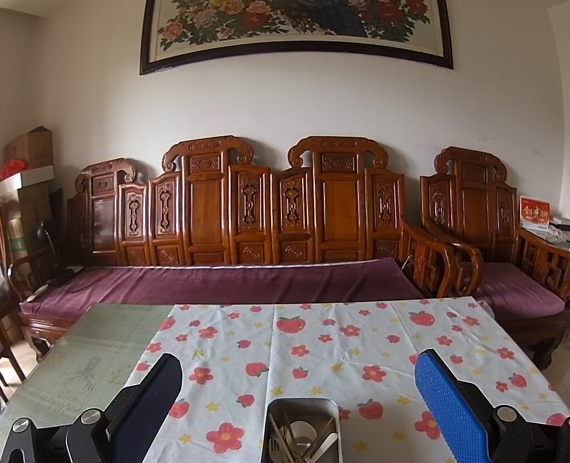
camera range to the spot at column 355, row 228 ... 147 cm.
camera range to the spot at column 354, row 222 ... 147 cm.
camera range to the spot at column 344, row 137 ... 144 cm.
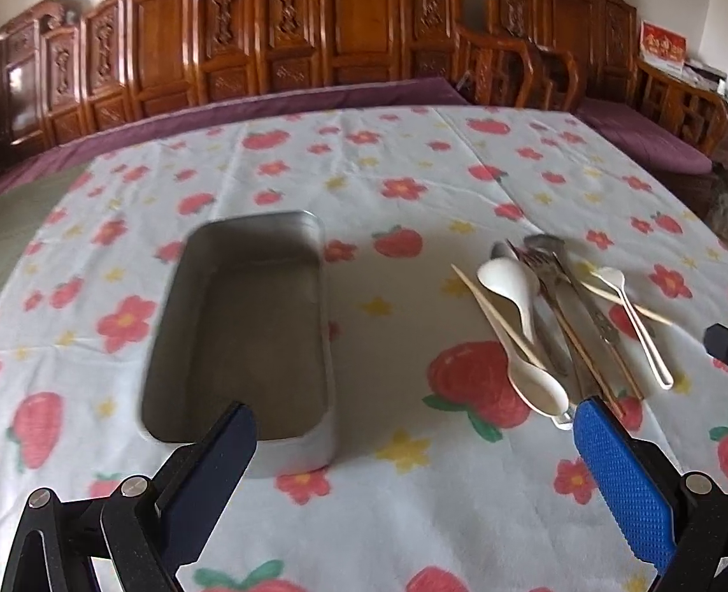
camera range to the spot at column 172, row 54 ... 105 cm.
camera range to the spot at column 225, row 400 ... 27 cm.
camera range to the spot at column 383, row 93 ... 108 cm.
